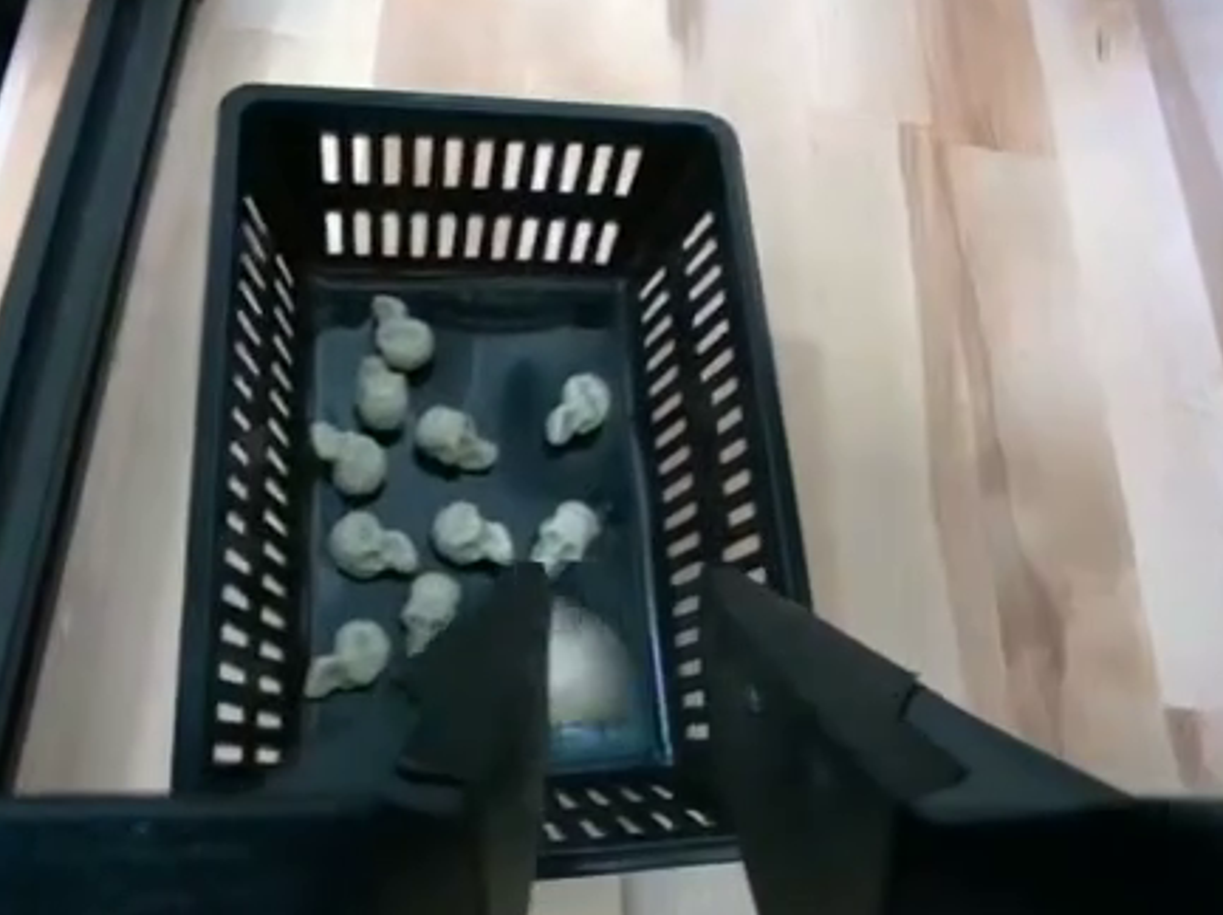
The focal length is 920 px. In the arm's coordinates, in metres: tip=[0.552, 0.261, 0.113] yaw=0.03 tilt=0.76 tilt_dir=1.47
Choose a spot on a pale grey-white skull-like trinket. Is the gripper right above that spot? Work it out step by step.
Pale grey-white skull-like trinket: pixel (586, 670)
Spot straight below the gripper: (536, 716)
Offset right in the image ≈ 0.011 m
Offset up in the image ≈ 0.011 m
Image right, in the arm's axes = (cos(yaw), sin(yaw)) = (cos(0.03), sin(0.03)) = (1.000, 0.030)
Image up, in the arm's axes = (-sin(yaw), cos(yaw)) = (-0.030, 1.000)
Move = offset right * image right + offset up * image up = 0.011 * (1.000, 0.030) + 0.011 * (-0.030, 1.000) = (0.011, 0.011) m
Goal = tip + move = (0.552, 0.261) + (0.011, 0.011) = (0.563, 0.272) m
Distance to move = sqrt(0.011^2 + 0.011^2) = 0.016 m
Lined up (within 0.02 m)? 0.016 < 0.02, so yes
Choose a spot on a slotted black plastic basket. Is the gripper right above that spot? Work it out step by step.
Slotted black plastic basket: pixel (269, 379)
Spot straight below the gripper: (536, 716)
Offset right in the image ≈ -0.062 m
Offset up in the image ≈ 0.067 m
Image right, in the arm's axes = (cos(yaw), sin(yaw)) = (cos(0.03), sin(0.03)) = (1.000, 0.030)
Image up, in the arm's axes = (-sin(yaw), cos(yaw)) = (-0.030, 1.000)
Move = offset right * image right + offset up * image up = -0.062 * (1.000, 0.030) + 0.067 * (-0.030, 1.000) = (-0.064, 0.065) m
Goal = tip + move = (0.552, 0.261) + (-0.064, 0.065) = (0.488, 0.326) m
Distance to move = sqrt((-0.064)^2 + 0.065^2) = 0.091 m
Lined up (within 0.02 m)? 0.091 >= 0.02, so no
